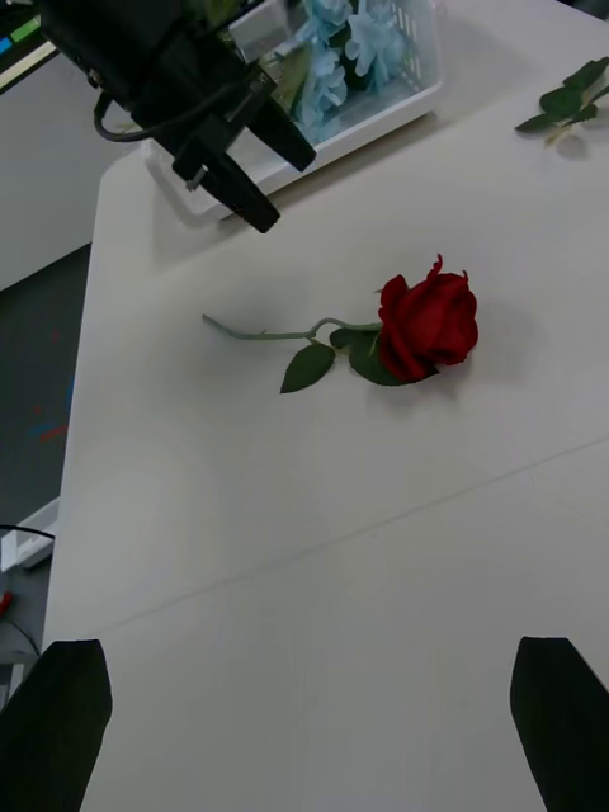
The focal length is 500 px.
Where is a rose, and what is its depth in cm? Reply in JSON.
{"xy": [425, 325], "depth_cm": 34.6}
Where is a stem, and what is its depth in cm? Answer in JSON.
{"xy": [208, 320], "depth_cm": 54.6}
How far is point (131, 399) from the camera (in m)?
0.526
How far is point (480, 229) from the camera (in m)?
0.457
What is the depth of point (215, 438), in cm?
44.7
